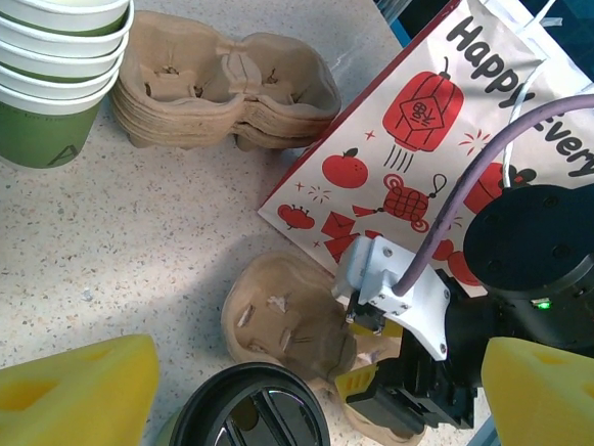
<question>Suppose the brown pulp cup carrier at (194, 87) were carried across to the other side of the gripper. Would the gripper then be to the left of it, as the camera sees it?</question>
<answer>yes</answer>
<question>If I crop the image to keep only what lies right of the gripper, will the brown pulp cup carrier at (194, 87) still be in the crop?</question>
<answer>no</answer>
<question>In a depth visualization where nearer surfaces are drawn brighter, which would appear brighter, the brown pulp cup carrier at (194, 87) or the lid at (256, 409)?</question>
<answer>the lid</answer>
